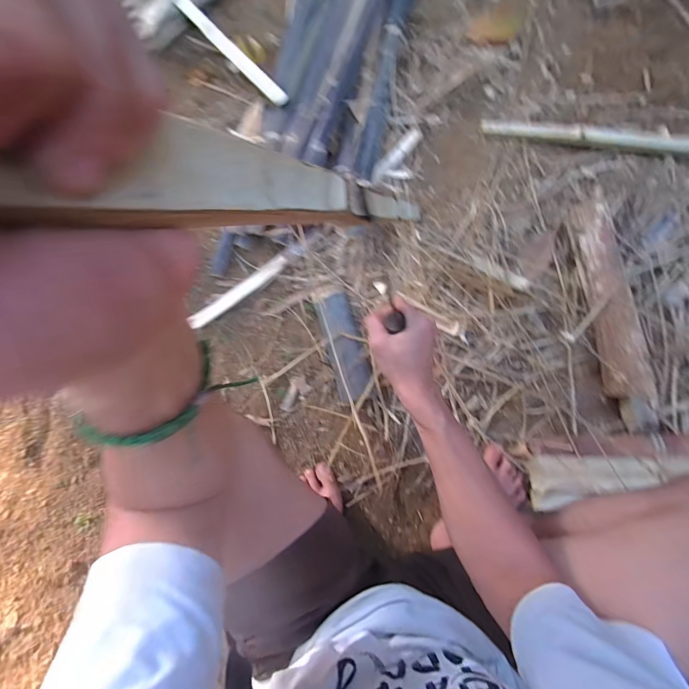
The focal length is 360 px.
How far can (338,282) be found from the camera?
0.79 metres

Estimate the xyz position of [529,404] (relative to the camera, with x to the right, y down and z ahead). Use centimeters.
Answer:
(36.9, 11.9, 72.4)

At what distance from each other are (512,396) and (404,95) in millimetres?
738

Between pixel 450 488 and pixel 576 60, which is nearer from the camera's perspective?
pixel 450 488

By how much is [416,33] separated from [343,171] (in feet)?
1.46

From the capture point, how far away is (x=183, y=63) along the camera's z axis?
3.165 ft

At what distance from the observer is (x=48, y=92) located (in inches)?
2.55

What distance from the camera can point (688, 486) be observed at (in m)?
0.38

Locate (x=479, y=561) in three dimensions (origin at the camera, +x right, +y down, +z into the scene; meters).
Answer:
(0.144, 0.232, 0.388)

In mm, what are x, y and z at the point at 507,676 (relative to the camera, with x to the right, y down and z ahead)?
(174, 354, 386)

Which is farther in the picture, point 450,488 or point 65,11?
point 450,488

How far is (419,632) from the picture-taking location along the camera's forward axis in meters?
0.39

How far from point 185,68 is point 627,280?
3.887 feet

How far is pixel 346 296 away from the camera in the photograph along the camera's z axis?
0.79 meters

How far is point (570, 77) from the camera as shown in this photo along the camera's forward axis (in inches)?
33.90

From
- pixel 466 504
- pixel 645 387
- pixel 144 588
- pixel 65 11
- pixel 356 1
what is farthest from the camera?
pixel 356 1

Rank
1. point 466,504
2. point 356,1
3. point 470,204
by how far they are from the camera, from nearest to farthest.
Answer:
point 466,504, point 470,204, point 356,1

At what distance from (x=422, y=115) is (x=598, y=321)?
608mm

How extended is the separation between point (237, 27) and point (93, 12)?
1.16 metres

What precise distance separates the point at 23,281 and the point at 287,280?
76.3cm

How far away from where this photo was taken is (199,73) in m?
0.94

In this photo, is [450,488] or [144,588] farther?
[450,488]

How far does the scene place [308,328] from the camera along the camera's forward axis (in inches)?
31.17
